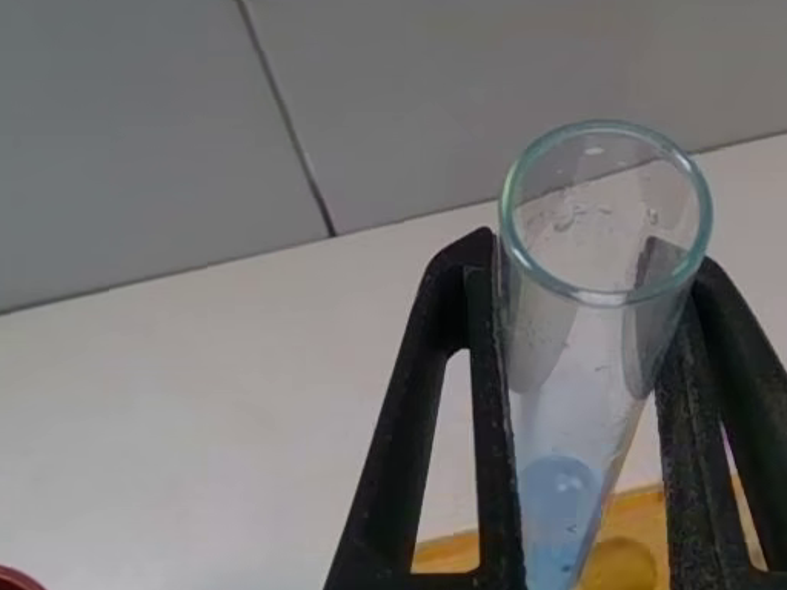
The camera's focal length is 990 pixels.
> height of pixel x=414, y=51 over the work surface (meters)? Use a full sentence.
Measured up from the work surface, pixel x=414, y=51 is at 0.113 meters.
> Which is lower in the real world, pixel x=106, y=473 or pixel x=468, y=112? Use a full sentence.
The one that's lower is pixel x=106, y=473.
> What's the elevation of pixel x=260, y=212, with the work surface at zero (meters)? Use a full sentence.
Measured up from the work surface, pixel x=260, y=212 is at 0.035 meters.
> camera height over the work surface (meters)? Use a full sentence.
The lens's height over the work surface is 0.394 meters.
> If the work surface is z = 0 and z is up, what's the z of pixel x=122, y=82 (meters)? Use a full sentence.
Measured up from the work surface, pixel x=122, y=82 is at 0.131 meters.
